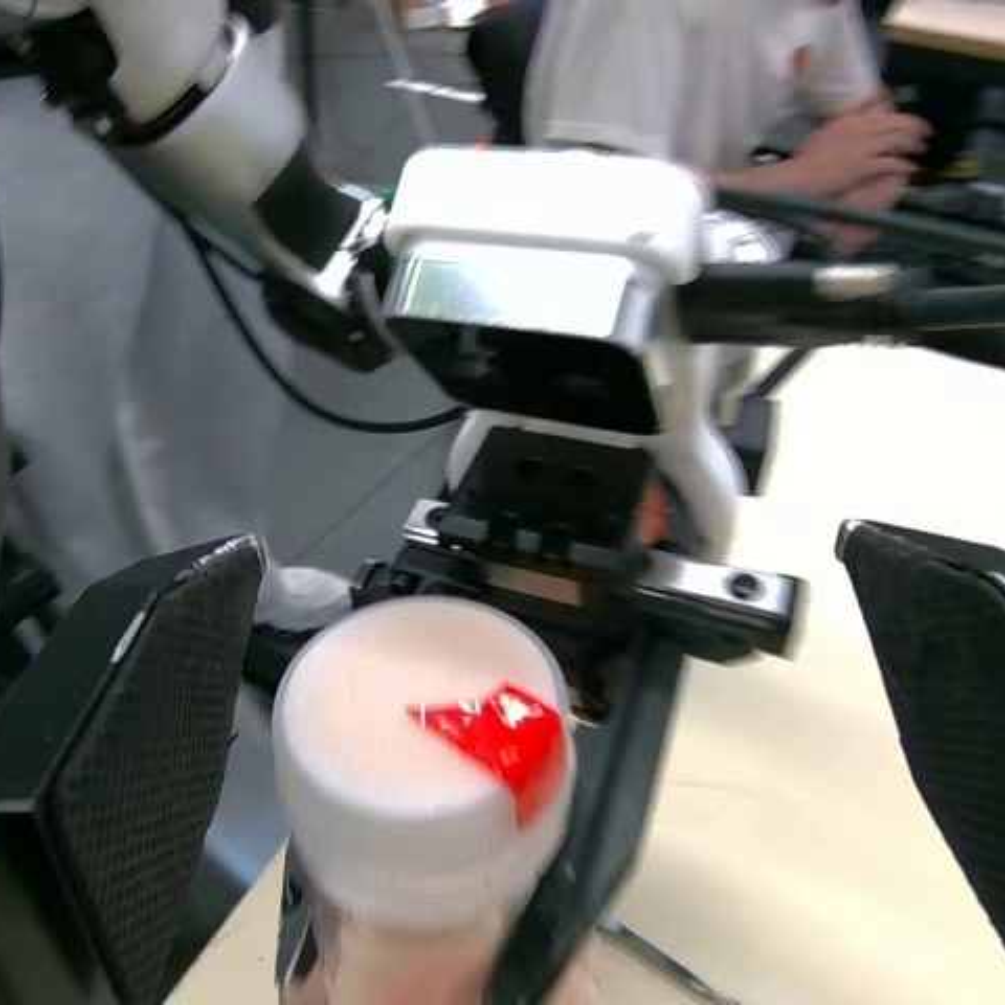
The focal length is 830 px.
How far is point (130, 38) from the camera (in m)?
0.25
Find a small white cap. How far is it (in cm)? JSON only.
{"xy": [407, 836], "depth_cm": 9.0}
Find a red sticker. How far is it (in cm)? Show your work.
Position in the image: (505, 731)
Edge pixels: (475, 760), (536, 699)
Apparent size = √((536 − 475)² + (760 − 699)²) = 86 px
Actual size ≈ 1.1 cm
Depth = focal length × actual size / apparent size = 830 × 1.1 / 86 = 10.6 cm
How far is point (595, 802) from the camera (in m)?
0.14
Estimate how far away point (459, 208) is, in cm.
12.2
